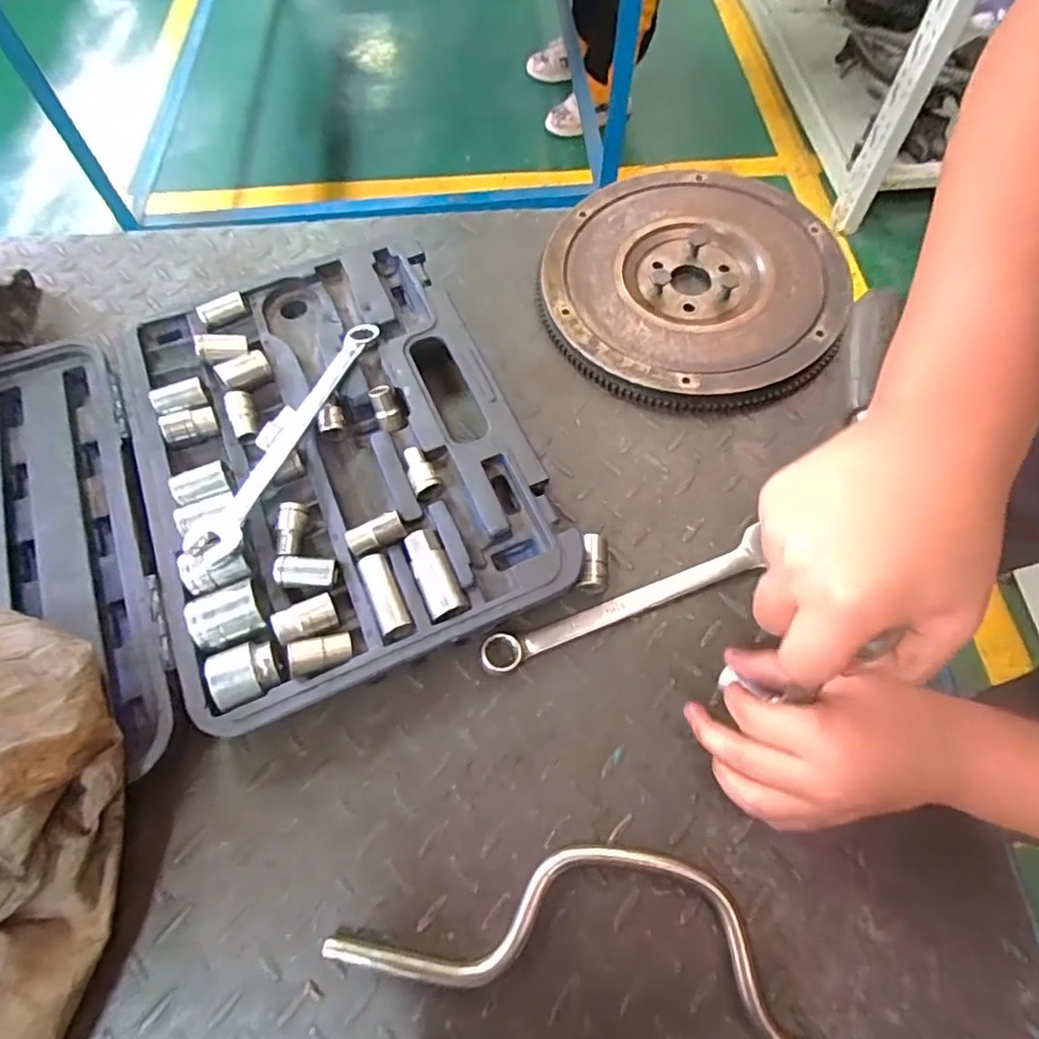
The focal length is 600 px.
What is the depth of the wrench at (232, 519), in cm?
45.4
